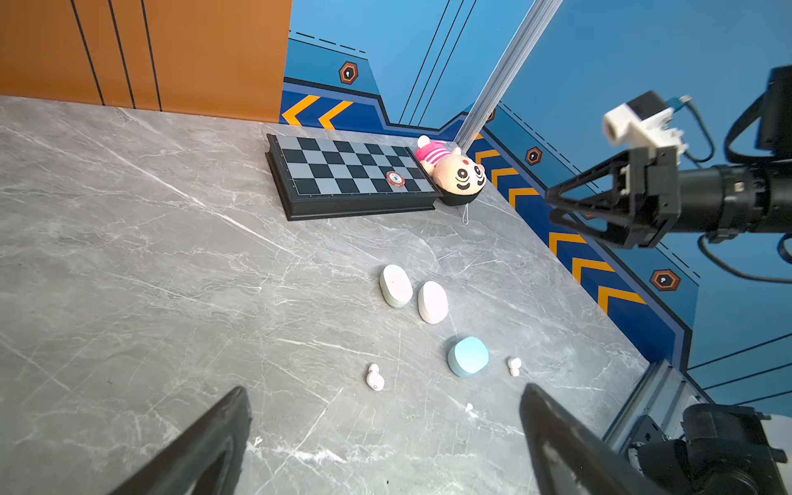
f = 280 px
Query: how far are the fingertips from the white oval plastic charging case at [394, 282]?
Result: about 30.8 cm
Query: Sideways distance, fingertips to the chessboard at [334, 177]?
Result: left: 8.3 cm
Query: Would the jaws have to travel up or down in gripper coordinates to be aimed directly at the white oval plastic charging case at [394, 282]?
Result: down
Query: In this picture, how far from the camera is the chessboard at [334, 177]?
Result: about 47.6 cm
